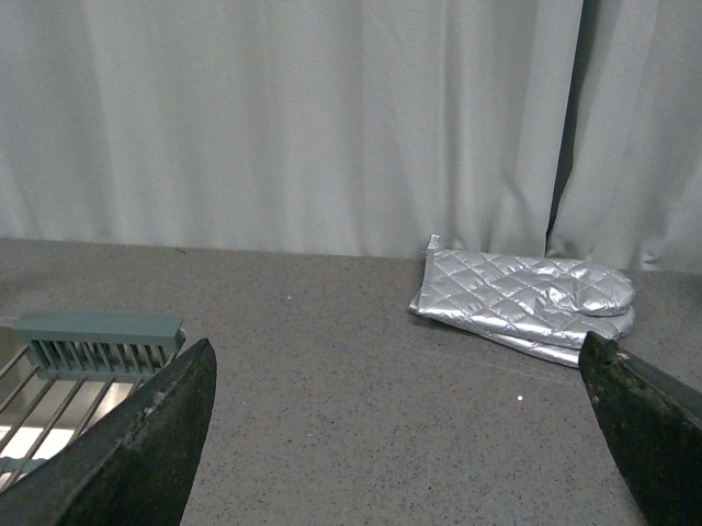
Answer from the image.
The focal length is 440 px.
nearest to cam (the spot at pixel (672, 364)|the spot at pixel (509, 256)) - the spot at pixel (672, 364)
the spot at pixel (585, 300) depth estimate - 20.6 inches
the spot at pixel (242, 498) distance from lens - 13.7 inches
the spot at pixel (248, 34) range from camera - 20.4 inches
the spot at pixel (360, 441) vs the spot at pixel (212, 357) nearer camera - the spot at pixel (212, 357)
distance from the spot at pixel (509, 256) to the spot at pixel (360, 441) - 13.4 inches
